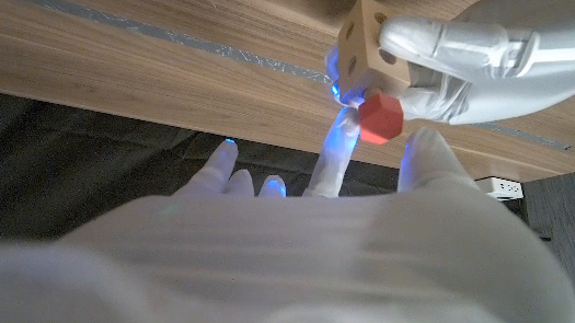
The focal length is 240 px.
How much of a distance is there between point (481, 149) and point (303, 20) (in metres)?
0.539

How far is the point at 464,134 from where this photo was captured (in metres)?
0.508

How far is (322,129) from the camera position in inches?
20.58

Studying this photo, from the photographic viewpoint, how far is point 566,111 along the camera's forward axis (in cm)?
41.9

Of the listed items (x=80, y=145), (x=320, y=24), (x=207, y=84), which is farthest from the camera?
(x=80, y=145)

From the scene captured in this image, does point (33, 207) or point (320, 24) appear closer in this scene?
point (320, 24)

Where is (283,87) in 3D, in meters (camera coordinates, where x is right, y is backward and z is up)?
(-0.007, -0.397, 0.110)

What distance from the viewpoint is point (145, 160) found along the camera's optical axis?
1.671 ft

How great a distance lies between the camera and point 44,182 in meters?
0.447

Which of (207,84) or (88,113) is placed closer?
(207,84)

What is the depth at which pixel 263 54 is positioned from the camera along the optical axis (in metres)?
0.337

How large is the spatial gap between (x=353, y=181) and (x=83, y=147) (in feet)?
2.006

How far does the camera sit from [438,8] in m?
0.265

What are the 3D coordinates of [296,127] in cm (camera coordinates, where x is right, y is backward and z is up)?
(1.9, -52.0, 6.6)

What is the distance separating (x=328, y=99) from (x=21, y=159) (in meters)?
0.556

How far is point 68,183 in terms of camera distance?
0.458 m

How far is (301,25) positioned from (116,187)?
44.3 cm

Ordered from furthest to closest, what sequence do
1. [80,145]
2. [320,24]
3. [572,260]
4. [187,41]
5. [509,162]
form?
[572,260] → [509,162] → [80,145] → [187,41] → [320,24]

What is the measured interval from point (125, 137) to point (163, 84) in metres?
0.177

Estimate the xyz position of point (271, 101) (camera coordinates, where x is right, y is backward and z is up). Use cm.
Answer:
(-2.8, -43.5, 9.7)

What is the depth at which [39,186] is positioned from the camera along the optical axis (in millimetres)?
443

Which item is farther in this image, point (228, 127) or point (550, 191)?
point (550, 191)

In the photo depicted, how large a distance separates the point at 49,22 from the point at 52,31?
16 mm
